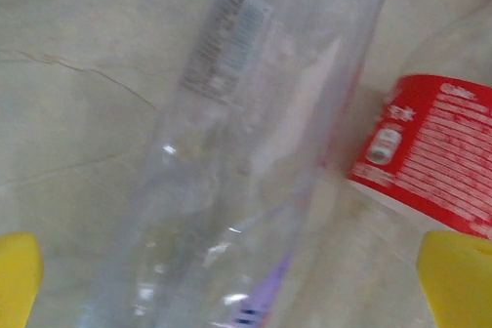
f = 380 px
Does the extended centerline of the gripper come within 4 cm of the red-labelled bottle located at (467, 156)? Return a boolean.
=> False
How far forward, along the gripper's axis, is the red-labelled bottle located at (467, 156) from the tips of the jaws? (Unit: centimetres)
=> Around 3.1 cm
